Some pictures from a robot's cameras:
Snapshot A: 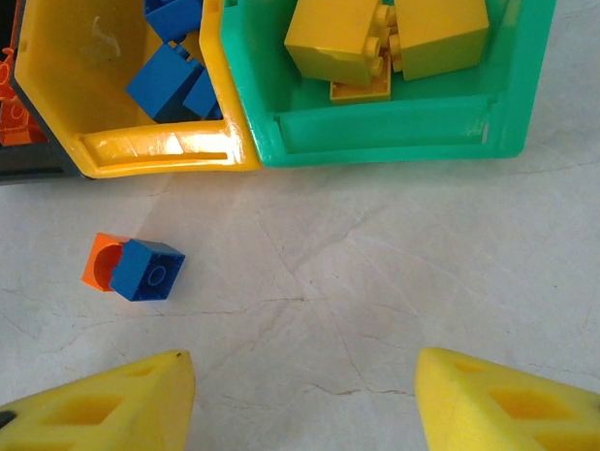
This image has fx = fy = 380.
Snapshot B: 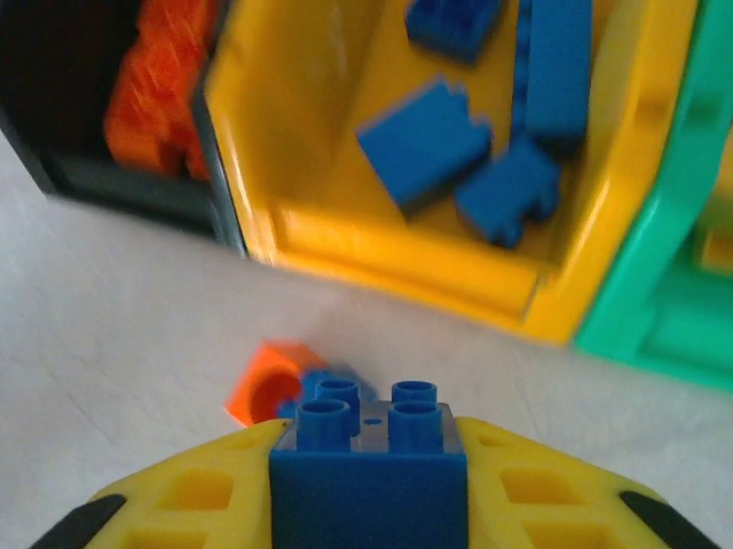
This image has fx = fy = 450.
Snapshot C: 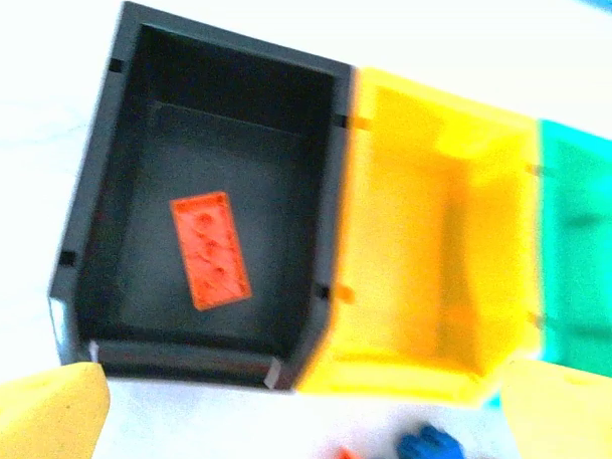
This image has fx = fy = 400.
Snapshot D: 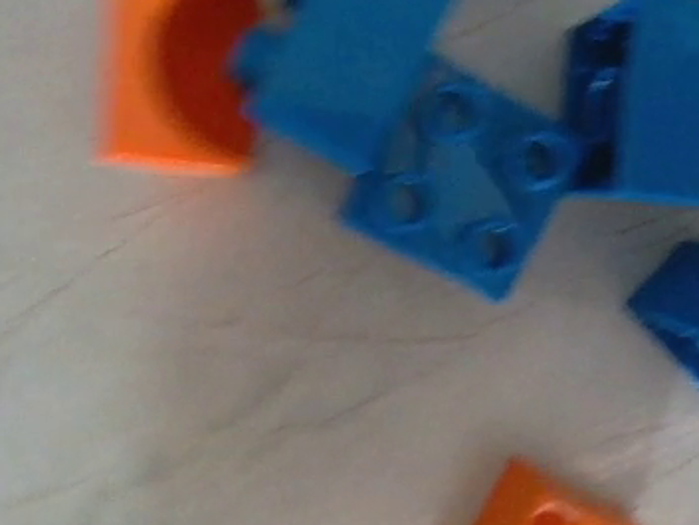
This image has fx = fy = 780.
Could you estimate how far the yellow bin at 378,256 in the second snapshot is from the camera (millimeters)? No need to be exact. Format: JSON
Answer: {"result_mm": 154}
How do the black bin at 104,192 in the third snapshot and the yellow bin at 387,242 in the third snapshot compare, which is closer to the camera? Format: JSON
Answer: {"result": "black bin"}
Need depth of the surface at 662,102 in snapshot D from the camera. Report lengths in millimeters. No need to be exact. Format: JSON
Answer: {"result_mm": 116}
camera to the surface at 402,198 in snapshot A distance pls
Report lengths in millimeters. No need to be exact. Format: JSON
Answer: {"result_mm": 201}
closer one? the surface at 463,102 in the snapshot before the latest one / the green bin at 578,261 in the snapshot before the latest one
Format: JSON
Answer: {"result": "surface at 463,102 in the snapshot before the latest one"}
